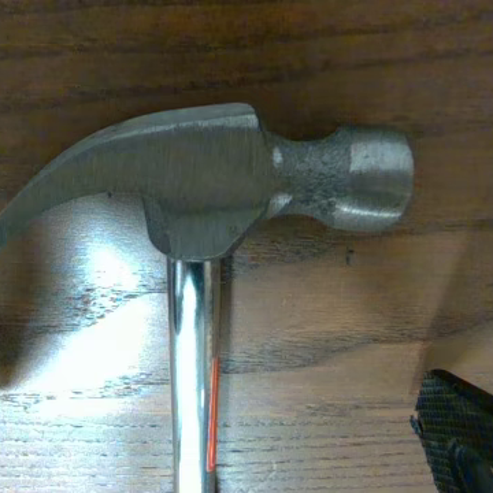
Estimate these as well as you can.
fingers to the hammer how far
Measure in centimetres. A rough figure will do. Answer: 5 cm
